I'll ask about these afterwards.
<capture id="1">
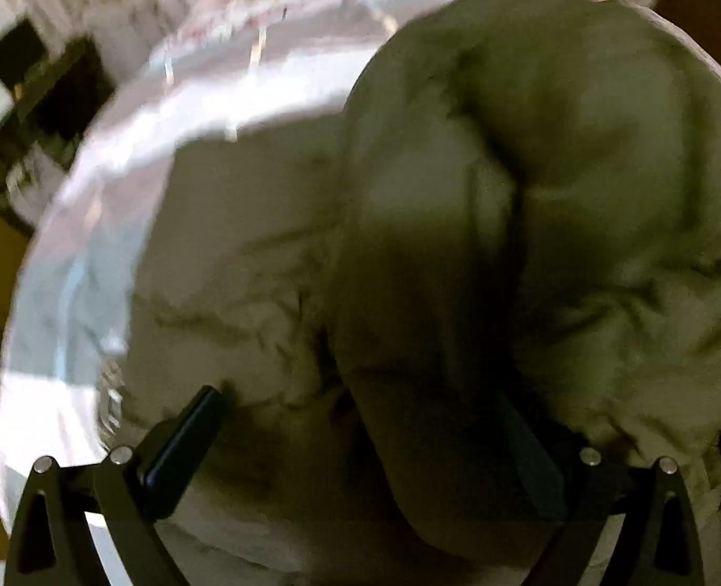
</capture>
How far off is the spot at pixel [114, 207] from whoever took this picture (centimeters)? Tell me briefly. 26.2 cm.
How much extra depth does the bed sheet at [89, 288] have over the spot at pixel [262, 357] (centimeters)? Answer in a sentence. It's 10.4 cm deeper.
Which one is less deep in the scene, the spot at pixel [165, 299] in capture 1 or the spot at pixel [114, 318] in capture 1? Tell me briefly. the spot at pixel [165, 299] in capture 1
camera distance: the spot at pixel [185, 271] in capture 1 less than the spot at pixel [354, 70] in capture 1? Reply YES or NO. YES
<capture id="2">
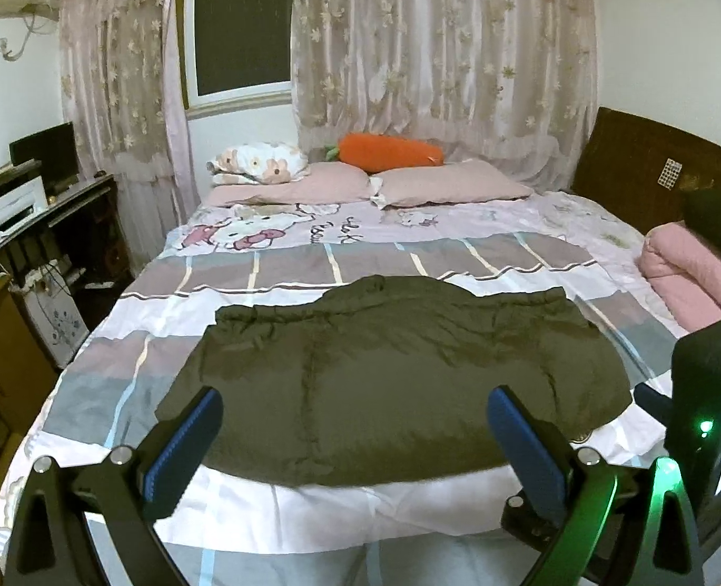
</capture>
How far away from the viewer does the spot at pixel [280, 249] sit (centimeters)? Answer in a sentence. It's 82.2 cm away.
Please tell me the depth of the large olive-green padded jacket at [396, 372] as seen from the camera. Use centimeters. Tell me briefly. Depth: 31.6 cm.
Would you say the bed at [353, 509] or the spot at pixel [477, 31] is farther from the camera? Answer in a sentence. That's the spot at pixel [477, 31].
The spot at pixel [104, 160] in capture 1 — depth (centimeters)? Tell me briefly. 31.5 cm or so.
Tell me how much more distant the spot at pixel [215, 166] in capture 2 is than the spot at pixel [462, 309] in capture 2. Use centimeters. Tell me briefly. 68.8 cm farther.
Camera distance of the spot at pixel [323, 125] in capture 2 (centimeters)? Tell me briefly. Looks like 128.4 cm.
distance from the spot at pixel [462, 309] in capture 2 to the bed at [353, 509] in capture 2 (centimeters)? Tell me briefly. Roughly 27.8 cm.
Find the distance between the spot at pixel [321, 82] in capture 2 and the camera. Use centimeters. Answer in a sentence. It's roughly 117.3 cm from the lens.
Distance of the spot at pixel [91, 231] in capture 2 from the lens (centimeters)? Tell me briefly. Close to 118.3 cm.
